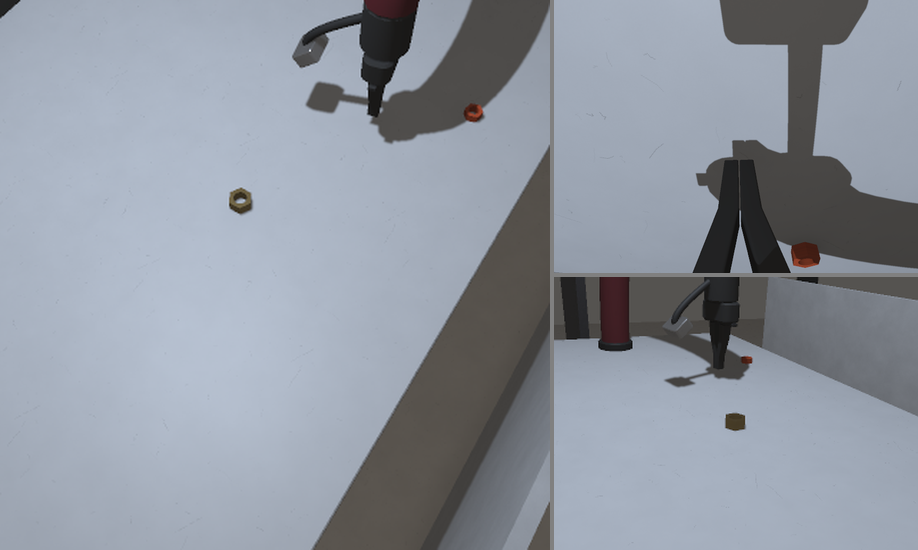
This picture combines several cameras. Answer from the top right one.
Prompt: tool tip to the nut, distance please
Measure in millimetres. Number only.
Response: 149

